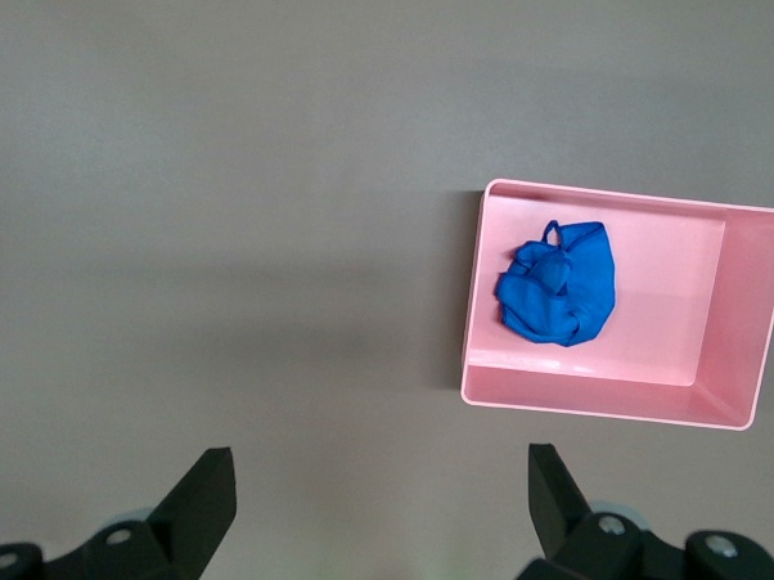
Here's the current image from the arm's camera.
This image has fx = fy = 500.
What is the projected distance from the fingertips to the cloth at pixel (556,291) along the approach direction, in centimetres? Approx. 41.2 cm.
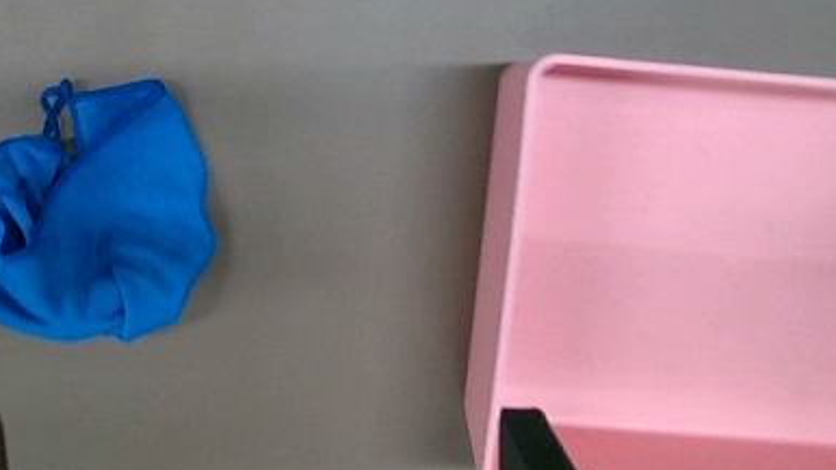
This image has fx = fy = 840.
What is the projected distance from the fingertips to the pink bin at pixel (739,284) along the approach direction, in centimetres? Approx. 33.2 cm.
